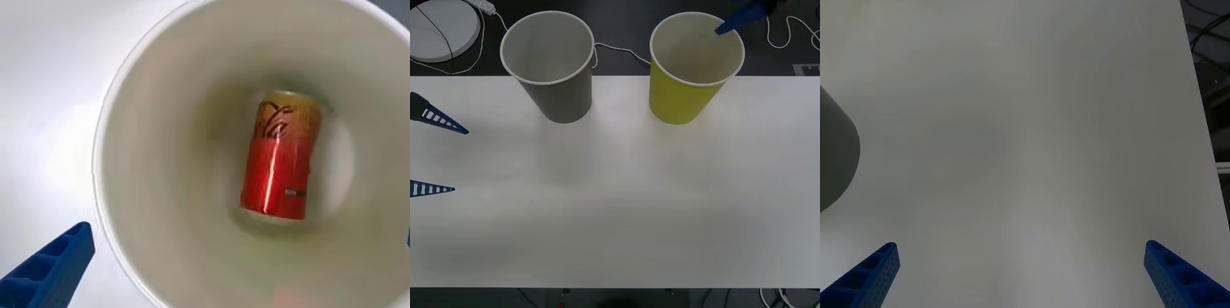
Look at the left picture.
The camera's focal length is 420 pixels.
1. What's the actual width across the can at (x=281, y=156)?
~0.06 m
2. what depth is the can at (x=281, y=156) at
~0.38 m
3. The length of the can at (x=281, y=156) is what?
~0.11 m
